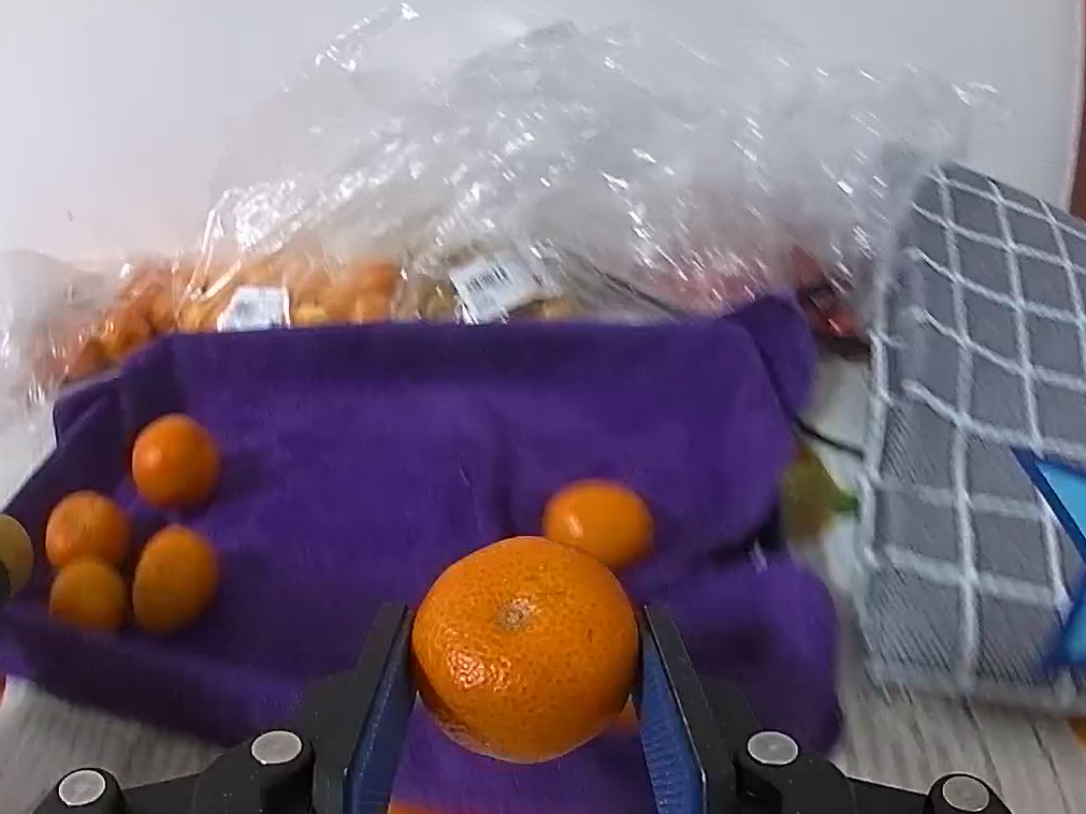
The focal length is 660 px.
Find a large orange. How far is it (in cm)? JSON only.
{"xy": [525, 631], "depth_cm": 10.3}
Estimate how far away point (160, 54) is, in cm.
38.5
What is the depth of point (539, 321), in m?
0.311
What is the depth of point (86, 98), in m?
0.402
